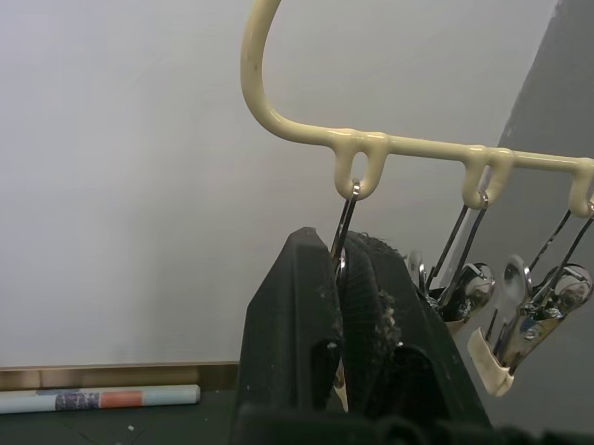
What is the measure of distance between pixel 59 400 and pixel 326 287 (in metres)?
1.06

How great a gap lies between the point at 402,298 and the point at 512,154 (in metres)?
0.10

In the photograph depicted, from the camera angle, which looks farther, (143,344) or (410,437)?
(143,344)

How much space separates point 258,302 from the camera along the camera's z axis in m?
0.07

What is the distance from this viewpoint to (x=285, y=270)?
0.259 ft

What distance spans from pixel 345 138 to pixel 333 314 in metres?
0.06

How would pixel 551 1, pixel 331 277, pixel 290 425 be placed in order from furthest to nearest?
pixel 551 1
pixel 331 277
pixel 290 425

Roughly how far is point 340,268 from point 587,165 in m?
0.13

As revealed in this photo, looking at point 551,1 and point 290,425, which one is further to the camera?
point 551,1

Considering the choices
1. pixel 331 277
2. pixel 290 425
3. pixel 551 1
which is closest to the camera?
pixel 290 425

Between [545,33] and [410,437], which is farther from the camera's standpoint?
[545,33]

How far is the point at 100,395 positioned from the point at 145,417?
116 millimetres

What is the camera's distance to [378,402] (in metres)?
0.07

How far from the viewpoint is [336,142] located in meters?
0.12

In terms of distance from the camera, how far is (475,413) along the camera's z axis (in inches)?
2.44

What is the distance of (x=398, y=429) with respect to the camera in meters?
0.05

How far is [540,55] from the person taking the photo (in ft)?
2.36

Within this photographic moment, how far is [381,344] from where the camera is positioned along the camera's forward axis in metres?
0.07

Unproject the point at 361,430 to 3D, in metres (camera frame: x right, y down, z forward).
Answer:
(0.008, 0.027, 0.052)

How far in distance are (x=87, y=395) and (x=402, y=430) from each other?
106.6 cm

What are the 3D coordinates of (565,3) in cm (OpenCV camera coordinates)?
(46.1, -37.5, 67.4)

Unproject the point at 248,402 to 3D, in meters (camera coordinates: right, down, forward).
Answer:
(-0.008, 0.028, 0.062)

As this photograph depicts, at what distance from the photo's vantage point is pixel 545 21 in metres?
0.70
